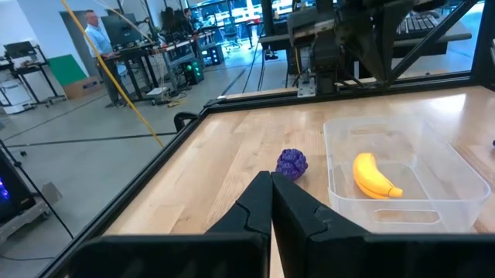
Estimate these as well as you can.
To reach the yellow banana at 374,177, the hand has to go right.
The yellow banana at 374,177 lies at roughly 326 millimeters from the camera.
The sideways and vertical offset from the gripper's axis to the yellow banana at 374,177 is 153 millimeters to the right and 100 millimeters down.
